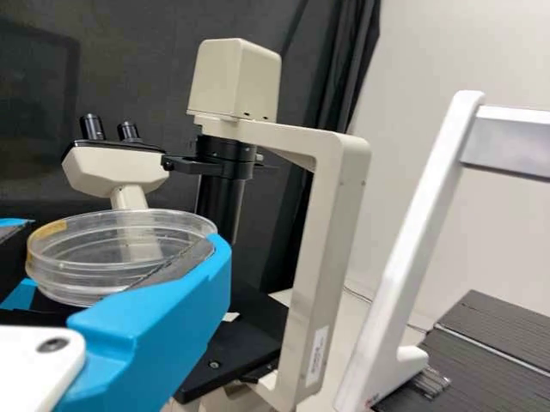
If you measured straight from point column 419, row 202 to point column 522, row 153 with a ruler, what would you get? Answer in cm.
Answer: 8.0cm
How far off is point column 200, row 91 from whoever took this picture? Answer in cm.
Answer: 35.8cm
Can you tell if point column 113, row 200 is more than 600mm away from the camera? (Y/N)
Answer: N
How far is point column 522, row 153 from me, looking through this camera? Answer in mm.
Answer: 286mm
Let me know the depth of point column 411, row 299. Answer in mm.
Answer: 333mm
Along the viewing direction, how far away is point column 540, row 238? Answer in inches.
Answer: 32.7in
